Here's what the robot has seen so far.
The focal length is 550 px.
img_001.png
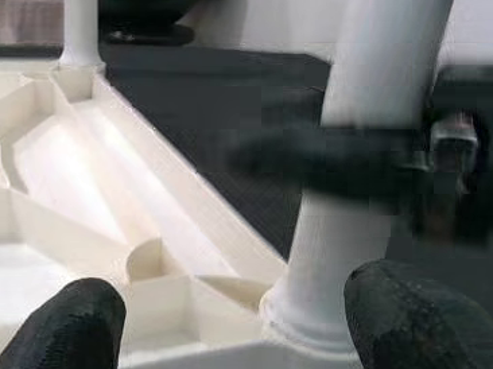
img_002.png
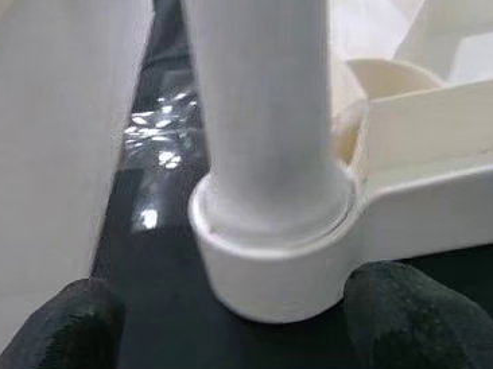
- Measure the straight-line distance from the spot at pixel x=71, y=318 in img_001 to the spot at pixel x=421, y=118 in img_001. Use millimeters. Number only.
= 156
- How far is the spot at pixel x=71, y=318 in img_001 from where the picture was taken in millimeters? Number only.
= 78
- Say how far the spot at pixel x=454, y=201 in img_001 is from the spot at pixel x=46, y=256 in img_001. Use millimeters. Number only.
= 221
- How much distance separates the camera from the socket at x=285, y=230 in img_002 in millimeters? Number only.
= 165
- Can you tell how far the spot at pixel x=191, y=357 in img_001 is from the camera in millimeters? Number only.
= 206
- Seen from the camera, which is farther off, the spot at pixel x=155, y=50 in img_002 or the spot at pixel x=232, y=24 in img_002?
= spot at pixel x=155, y=50 in img_002
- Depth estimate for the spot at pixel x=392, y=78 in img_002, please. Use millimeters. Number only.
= 256
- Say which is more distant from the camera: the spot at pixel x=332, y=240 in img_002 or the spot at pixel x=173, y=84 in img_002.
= spot at pixel x=173, y=84 in img_002
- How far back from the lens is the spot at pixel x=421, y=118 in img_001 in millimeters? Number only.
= 200
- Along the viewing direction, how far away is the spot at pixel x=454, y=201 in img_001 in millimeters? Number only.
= 183
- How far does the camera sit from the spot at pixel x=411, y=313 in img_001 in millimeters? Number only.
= 79
